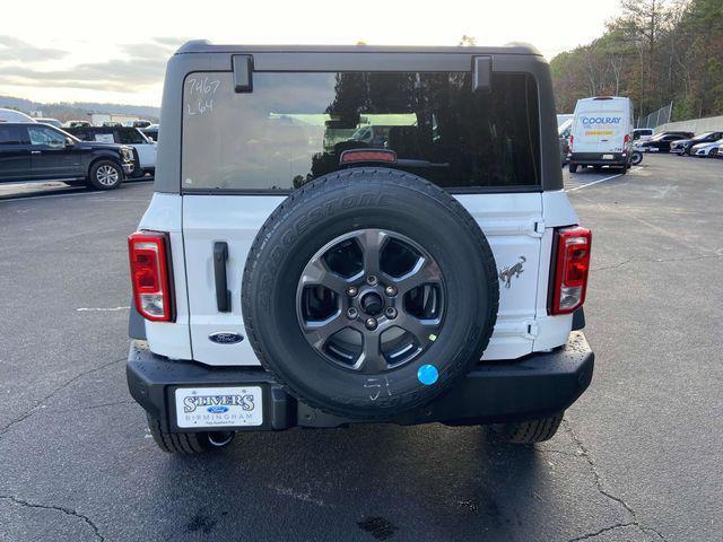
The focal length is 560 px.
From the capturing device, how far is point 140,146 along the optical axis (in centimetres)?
1850

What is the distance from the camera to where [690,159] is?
33.4 meters

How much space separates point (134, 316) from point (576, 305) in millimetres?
2042

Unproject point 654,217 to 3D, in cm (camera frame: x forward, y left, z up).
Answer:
(1142, -601, 110)

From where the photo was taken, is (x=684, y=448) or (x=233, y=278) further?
(x=684, y=448)

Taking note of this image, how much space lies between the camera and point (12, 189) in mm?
16969

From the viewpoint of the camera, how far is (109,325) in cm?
512

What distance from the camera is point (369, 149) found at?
8.04 feet

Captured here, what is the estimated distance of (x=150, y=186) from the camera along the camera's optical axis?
58.7 feet

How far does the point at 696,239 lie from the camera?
9.12 metres

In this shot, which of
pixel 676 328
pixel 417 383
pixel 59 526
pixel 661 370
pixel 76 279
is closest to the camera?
pixel 417 383

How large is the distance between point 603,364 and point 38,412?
3987 millimetres

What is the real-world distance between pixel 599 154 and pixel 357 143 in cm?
2153

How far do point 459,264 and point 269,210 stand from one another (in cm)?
81

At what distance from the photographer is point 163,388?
233 cm

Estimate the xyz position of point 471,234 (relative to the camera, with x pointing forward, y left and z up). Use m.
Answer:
(2.10, -0.41, 0.14)

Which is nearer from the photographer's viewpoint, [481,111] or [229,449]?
[481,111]

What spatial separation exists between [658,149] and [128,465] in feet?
155

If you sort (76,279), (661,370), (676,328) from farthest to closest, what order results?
1. (76,279)
2. (676,328)
3. (661,370)

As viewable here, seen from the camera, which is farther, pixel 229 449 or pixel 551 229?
pixel 229 449

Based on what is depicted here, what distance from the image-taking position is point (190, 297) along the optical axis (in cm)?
238

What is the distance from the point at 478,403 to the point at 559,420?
73 centimetres

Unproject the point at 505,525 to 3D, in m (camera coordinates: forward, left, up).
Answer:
(2.53, -0.66, -1.16)
